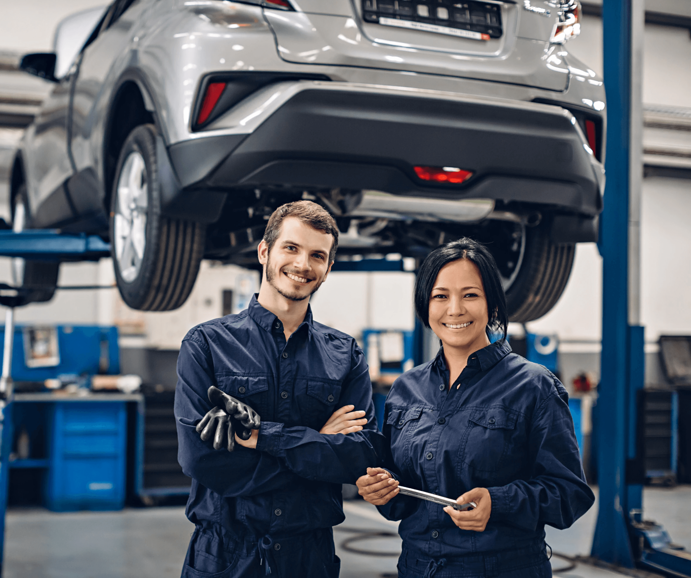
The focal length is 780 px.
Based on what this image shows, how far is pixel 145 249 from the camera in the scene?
246 centimetres

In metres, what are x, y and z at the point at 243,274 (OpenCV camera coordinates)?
(-0.89, -0.13, 6.83)

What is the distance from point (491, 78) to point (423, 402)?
1.30m

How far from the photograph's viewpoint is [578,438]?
7297 millimetres

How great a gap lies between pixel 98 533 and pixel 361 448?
13.3 ft

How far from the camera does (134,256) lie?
2.62 metres

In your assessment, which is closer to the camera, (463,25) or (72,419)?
(463,25)

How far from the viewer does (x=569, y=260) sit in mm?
2908

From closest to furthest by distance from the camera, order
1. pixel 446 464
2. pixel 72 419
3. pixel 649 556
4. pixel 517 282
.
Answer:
1. pixel 446 464
2. pixel 517 282
3. pixel 649 556
4. pixel 72 419

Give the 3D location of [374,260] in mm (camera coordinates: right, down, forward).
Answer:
(151, -148, 4051)

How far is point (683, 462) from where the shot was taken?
7.62 meters

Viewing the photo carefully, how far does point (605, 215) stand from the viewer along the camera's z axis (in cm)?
416

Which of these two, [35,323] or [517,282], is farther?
[35,323]

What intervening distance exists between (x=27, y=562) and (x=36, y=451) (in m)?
1.96

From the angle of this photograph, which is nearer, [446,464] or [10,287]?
[446,464]

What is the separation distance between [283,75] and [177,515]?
4.25m

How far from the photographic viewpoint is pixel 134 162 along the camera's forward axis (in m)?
2.60

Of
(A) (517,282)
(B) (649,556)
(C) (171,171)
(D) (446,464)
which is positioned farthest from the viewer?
(B) (649,556)

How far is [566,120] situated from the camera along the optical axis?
239 centimetres

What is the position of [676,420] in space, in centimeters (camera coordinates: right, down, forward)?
(321, 128, 757)

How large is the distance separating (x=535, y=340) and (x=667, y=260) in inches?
91.0

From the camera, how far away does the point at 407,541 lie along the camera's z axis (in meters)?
1.43

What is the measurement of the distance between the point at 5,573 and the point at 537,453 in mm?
3491
